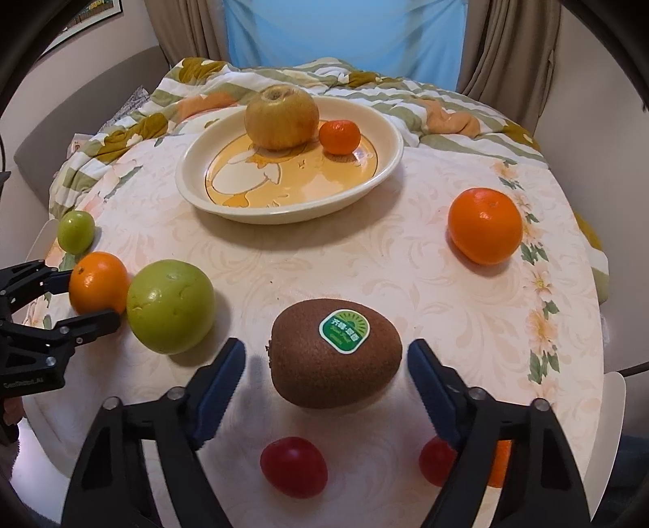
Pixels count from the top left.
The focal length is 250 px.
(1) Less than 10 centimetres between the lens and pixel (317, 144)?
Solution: No.
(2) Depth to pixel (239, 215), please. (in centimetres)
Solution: 14.2 centimetres.
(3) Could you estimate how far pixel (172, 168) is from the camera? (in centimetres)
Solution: 23.6 centimetres.
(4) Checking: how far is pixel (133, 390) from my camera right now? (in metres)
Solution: 0.121 metres.
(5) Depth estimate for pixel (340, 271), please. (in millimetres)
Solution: 160 millimetres.
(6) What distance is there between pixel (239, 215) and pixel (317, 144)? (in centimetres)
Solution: 13.3 centimetres.
